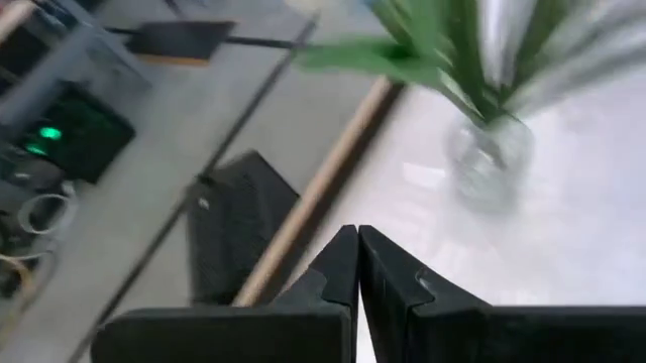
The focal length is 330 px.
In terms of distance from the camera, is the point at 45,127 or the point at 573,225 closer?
the point at 573,225

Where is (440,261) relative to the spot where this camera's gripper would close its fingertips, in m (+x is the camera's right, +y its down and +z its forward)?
(0.099, 0.055, 0.202)

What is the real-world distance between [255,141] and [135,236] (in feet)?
2.828

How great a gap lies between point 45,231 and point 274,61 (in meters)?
1.900

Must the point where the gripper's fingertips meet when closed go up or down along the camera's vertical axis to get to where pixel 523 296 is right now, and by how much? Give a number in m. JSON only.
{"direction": "down", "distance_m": 0.076}

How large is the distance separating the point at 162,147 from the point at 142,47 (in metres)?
1.446

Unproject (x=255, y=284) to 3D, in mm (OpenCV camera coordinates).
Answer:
(-77, 111, 360)

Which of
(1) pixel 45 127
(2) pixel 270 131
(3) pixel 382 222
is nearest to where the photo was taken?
(3) pixel 382 222

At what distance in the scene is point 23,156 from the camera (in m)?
2.047

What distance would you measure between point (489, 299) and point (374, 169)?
0.180 metres

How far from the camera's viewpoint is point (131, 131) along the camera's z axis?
2.304m

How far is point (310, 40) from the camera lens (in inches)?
80.28

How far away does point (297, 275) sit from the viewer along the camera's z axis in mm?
360

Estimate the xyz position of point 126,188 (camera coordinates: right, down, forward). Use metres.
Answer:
(-1.267, 0.022, 2.062)

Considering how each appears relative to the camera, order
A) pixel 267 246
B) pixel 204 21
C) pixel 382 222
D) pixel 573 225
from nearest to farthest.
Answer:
pixel 573 225 < pixel 382 222 < pixel 267 246 < pixel 204 21

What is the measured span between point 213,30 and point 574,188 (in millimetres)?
2873

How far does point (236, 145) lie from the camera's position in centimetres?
184.5

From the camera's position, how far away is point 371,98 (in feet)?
1.431

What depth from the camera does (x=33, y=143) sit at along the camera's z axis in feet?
6.422

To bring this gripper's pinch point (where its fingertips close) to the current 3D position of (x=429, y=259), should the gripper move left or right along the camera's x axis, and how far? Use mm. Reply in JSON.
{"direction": "right", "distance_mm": 90}

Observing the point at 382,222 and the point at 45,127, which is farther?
the point at 45,127

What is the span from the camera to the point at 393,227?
346 millimetres

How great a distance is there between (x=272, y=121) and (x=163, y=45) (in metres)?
1.749

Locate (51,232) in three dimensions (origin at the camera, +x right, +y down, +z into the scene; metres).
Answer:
(-1.819, 0.318, 2.145)

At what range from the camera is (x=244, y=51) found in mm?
2285

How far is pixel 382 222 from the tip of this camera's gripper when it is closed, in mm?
250

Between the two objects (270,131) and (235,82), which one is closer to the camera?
(270,131)
